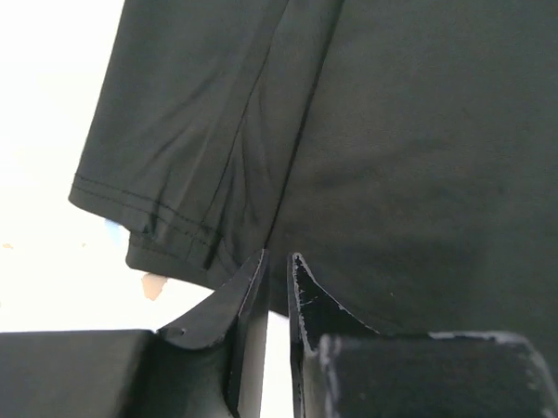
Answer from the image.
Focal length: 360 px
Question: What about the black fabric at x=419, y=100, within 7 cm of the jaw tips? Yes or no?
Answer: no

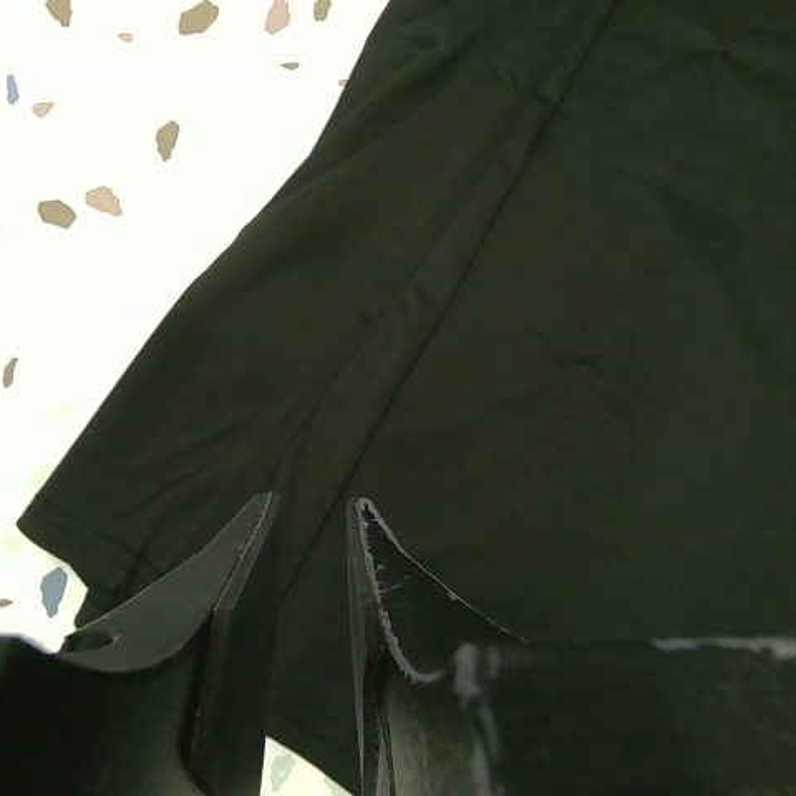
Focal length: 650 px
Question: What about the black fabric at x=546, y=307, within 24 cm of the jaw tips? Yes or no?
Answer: yes

